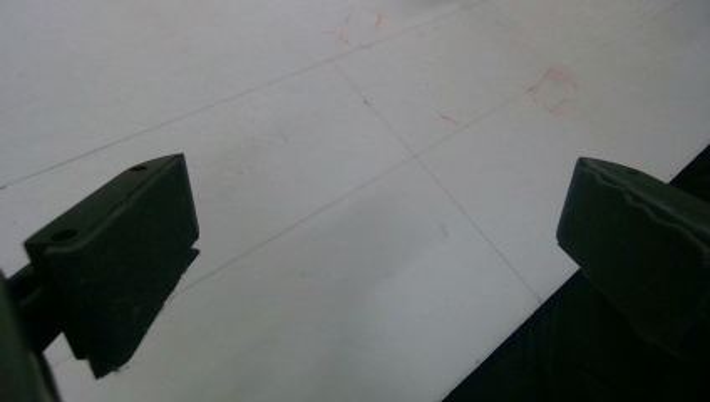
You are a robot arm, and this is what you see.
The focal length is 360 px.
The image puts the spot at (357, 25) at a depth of 10.6 inches.
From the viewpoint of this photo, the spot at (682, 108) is 11.2 inches away.
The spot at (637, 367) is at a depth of 7.1 inches.
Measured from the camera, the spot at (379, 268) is 7.3 inches away.
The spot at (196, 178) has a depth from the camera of 7.5 inches.
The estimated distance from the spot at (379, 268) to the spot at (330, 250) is 1.0 inches.
